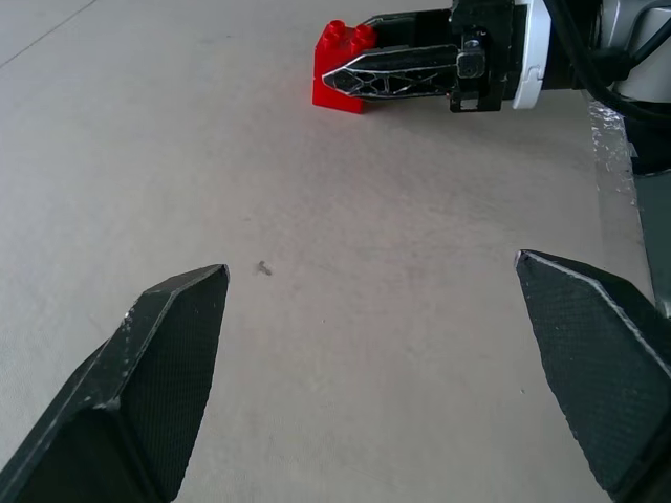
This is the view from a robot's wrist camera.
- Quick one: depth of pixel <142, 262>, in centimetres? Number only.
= 19.6
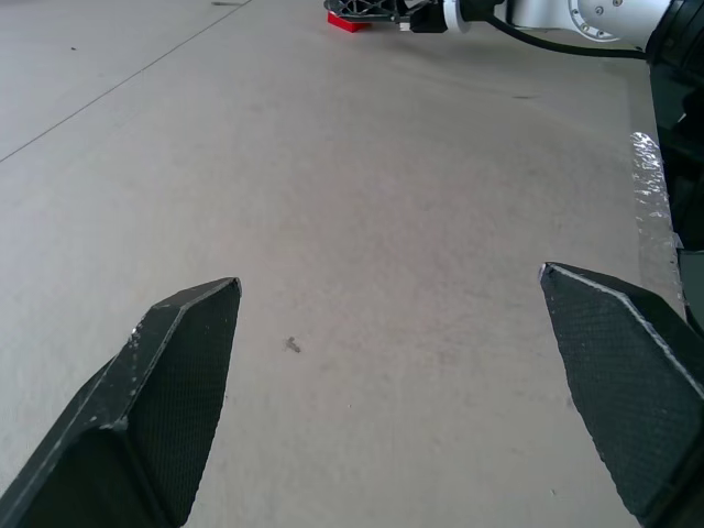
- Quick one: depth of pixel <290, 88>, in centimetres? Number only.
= 35.4
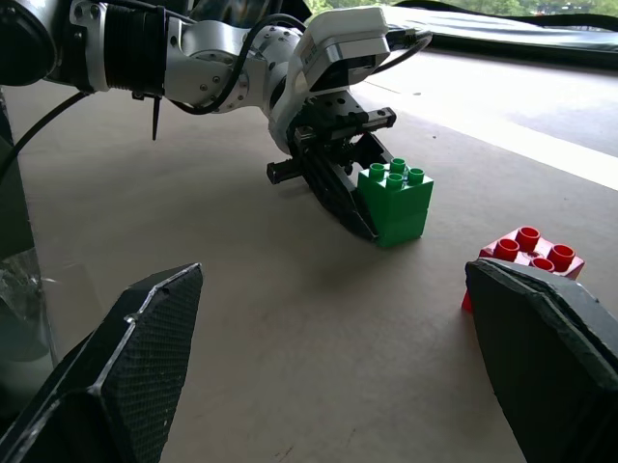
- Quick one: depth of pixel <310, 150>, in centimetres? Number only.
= 25.7
